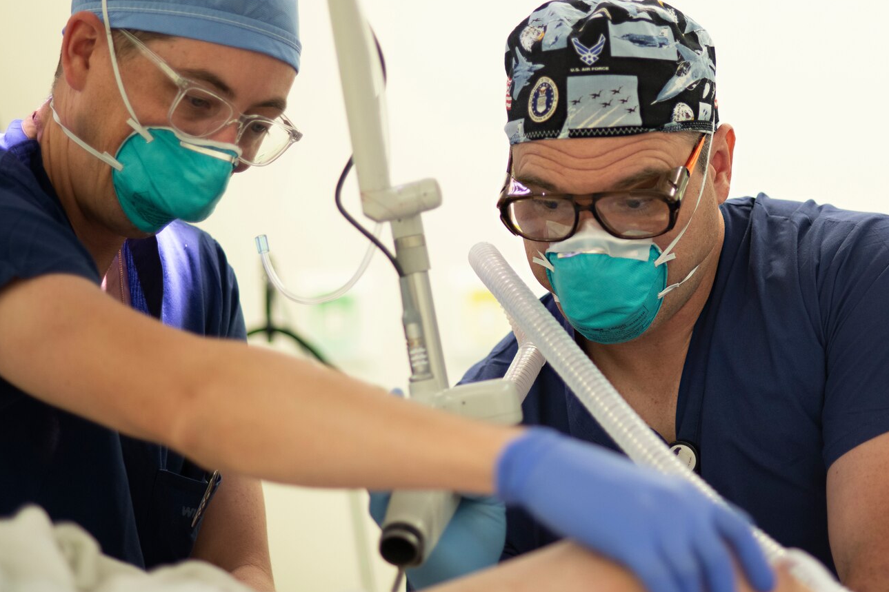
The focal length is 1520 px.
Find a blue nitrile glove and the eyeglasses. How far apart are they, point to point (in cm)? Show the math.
Blue nitrile glove: at (637, 525), depth ≈ 85.9 cm
Eyeglasses: at (600, 205), depth ≈ 124.4 cm
Difference across the image ≈ 20.2 cm
Depth difference = 124.4 - 85.9 = 38.5 cm
Distance = √(difference across the image² + depth difference²) = √(20.2² + 38.5²) = 43.5 cm
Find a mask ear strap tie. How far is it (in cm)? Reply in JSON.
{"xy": [112, 52], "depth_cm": 123.1}
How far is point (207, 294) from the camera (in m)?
1.400
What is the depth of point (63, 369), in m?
0.962
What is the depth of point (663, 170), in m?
1.262
